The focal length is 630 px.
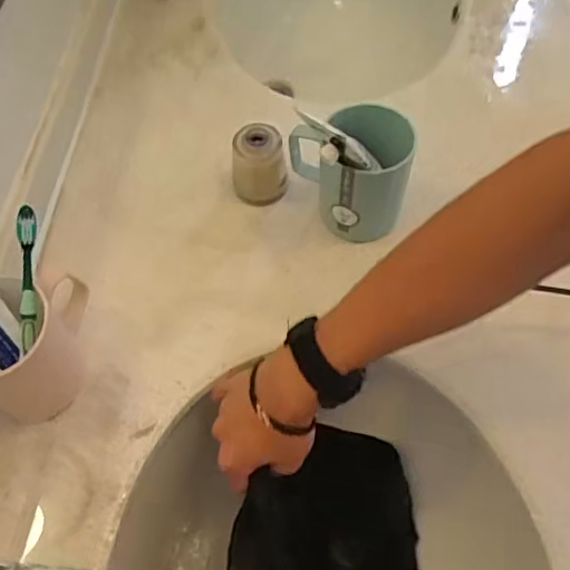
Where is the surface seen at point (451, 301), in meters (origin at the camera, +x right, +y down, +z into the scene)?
(0.098, 0.009, 0.383)

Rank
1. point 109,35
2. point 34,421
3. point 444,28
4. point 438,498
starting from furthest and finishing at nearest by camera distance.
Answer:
point 444,28 → point 109,35 → point 438,498 → point 34,421

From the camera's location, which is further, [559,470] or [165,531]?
[165,531]

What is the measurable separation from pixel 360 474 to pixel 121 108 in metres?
0.466

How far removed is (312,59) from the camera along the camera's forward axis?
0.927 m

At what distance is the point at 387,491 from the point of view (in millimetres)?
629

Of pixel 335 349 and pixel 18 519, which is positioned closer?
pixel 335 349

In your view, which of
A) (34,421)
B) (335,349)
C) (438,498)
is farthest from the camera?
(438,498)

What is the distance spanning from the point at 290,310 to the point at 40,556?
11.01 inches

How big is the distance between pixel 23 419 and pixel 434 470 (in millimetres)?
382

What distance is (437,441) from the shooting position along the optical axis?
2.071 ft

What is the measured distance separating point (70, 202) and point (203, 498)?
0.326 meters

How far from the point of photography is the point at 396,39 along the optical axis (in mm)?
917

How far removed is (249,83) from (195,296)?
0.913 feet

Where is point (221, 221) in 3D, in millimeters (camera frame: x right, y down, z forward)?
(-64, -63, 617)

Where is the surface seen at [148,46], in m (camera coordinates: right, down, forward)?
(-0.167, -0.293, 0.746)

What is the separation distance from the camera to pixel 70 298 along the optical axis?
0.515 meters

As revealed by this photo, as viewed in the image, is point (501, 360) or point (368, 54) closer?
point (501, 360)

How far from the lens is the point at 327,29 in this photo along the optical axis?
0.916m

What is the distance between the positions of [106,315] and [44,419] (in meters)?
0.106

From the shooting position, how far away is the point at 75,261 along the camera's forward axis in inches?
23.32

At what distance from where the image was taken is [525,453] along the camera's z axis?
0.498 metres

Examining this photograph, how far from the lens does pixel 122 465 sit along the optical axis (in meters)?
0.504
